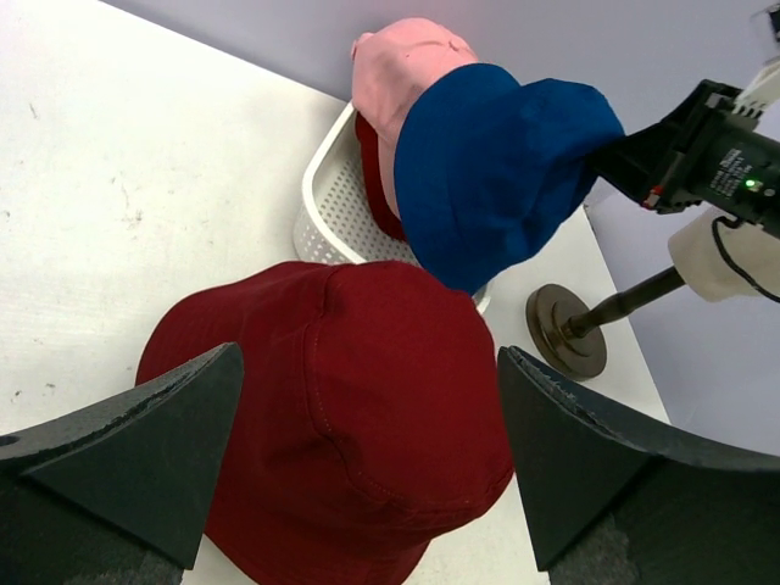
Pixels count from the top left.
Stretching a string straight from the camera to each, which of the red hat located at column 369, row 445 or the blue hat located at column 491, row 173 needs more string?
the blue hat
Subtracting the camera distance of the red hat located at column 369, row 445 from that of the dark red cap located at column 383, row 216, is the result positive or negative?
positive
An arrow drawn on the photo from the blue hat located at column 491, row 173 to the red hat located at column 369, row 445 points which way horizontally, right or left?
left
